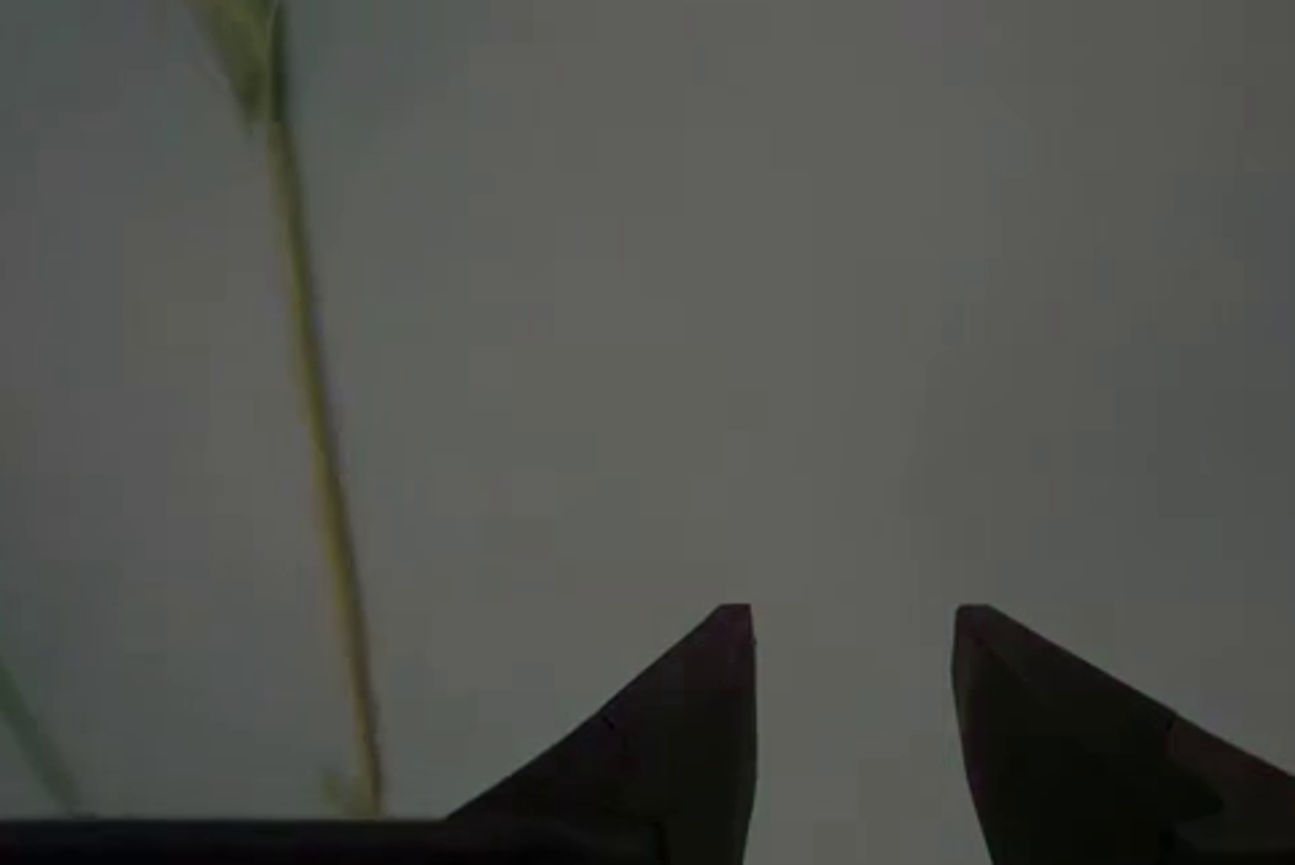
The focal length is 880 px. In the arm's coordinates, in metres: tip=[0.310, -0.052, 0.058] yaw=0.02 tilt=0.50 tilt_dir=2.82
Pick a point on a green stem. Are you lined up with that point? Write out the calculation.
Green stem: at (313, 405)
Spot straight below the gripper: (988, 530)
Offset right in the picture ≈ -0.182 m
Offset up in the picture ≈ 0.015 m
Picture right, in the arm's axes = (cos(yaw), sin(yaw)) = (cos(0.02), sin(0.02)) = (1.000, 0.020)
Picture up, in the arm's axes = (-sin(yaw), cos(yaw)) = (-0.020, 1.000)
Move = offset right · picture right + offset up · picture up = -0.182 · (1.000, 0.020) + 0.015 · (-0.020, 1.000) = (-0.182, 0.011) m
Target = tip + move = (0.310, -0.052) + (-0.182, 0.011) = (0.128, -0.041) m
Distance to move = √((-0.182)² + 0.011²) = 0.182 m
Lined up (within 0.02 m)? 0.182 ≥ 0.02, so no
